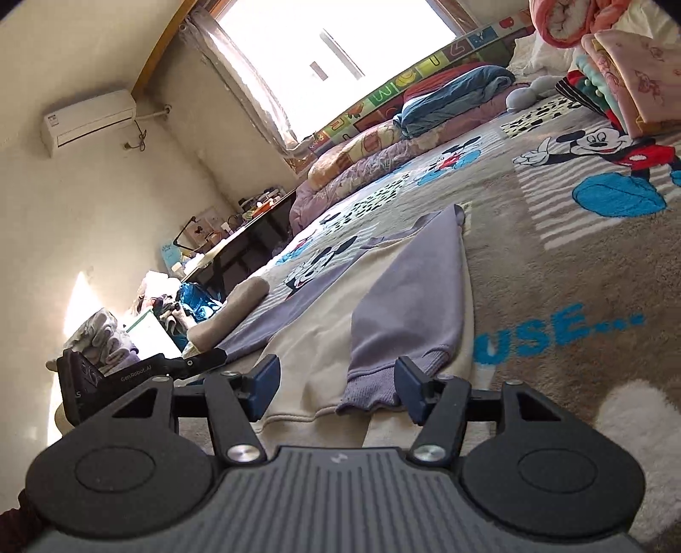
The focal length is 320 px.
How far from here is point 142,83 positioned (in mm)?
1935

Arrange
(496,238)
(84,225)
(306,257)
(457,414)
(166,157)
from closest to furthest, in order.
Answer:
(457,414)
(496,238)
(306,257)
(84,225)
(166,157)

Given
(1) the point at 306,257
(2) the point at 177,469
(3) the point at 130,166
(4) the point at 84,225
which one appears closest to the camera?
(2) the point at 177,469

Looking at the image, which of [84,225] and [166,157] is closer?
[84,225]

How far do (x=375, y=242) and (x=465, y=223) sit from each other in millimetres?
168

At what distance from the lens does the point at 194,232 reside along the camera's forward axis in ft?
6.887

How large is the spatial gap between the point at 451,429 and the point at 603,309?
157mm

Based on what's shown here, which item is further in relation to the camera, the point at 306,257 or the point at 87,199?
the point at 87,199

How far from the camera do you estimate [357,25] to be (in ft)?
4.747

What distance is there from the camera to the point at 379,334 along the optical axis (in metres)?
0.255

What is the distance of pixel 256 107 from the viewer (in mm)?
1734

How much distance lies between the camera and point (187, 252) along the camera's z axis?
2.002 m

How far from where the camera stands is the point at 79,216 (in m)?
1.536

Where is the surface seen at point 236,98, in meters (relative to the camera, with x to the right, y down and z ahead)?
(-0.656, -1.241, 1.741)

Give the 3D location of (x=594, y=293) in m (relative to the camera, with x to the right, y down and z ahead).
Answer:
(0.167, 0.004, 0.156)

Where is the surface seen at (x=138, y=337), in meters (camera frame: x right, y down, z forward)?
(-0.953, 0.240, 1.298)

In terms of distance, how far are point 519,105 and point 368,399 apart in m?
1.062

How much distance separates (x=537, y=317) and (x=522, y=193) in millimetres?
234

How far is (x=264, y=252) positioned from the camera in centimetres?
257.9

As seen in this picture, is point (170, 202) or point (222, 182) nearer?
point (170, 202)

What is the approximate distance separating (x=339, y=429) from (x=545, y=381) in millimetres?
142

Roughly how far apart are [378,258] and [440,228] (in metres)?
0.124

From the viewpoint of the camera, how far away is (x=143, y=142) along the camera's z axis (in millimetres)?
2025
